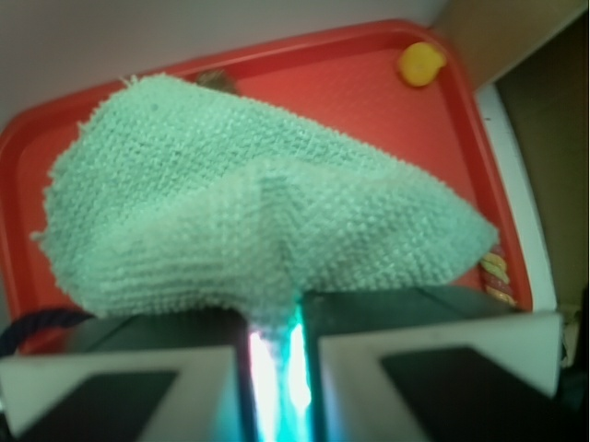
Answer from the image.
<question>What's the camera's distance to point x=394, y=48 in inches? Digits only.</question>
<answer>10.8</answer>
<question>Depth reading at point x=371, y=133 in inches? Digits only.</question>
<answer>10.7</answer>
<question>How far are point x=371, y=133 and point x=474, y=87 from each other in inches? Digits only.</question>
<answer>4.0</answer>
<question>Tell me the distance from the viewpoint to point x=474, y=87. Answer in inches. Digits only.</question>
<answer>10.1</answer>
<question>For the log: distance between point x=206, y=73 and point x=437, y=144 in inches? Digits only.</question>
<answer>8.6</answer>
